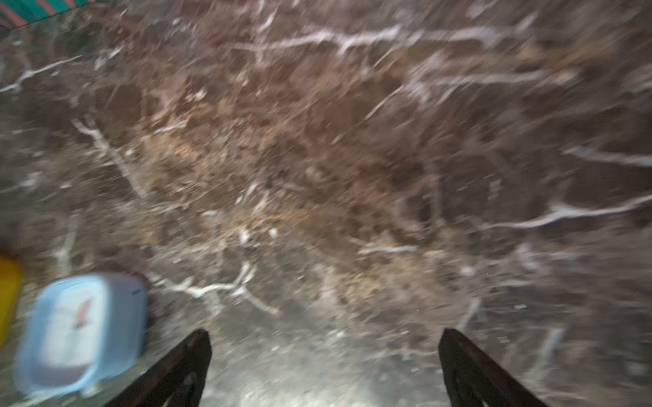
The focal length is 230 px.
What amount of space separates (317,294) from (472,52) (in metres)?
0.247

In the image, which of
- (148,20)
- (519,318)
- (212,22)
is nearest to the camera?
(519,318)

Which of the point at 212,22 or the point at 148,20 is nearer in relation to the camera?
the point at 212,22

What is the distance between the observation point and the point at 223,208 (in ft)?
0.776

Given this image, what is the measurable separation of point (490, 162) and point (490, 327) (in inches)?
4.80

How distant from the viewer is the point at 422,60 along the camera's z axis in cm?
21.4

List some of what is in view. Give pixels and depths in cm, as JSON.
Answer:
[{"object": "small light-blue alarm", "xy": [80, 331], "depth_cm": 20.4}]

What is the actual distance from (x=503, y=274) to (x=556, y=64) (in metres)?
0.170

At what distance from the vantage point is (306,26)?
0.247 meters

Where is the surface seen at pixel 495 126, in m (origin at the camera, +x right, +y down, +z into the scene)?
(0.146, -0.066, 0.193)

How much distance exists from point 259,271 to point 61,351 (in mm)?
187

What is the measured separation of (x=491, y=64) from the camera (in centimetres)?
20.0

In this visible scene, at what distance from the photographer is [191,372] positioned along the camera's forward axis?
0.265 ft

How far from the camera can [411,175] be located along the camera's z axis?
0.202 m

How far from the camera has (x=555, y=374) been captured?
16.1 cm

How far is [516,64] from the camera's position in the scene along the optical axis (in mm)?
196

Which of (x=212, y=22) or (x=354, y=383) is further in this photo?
(x=212, y=22)

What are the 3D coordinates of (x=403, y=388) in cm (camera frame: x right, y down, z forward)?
(6.3, 13.2, 18.0)
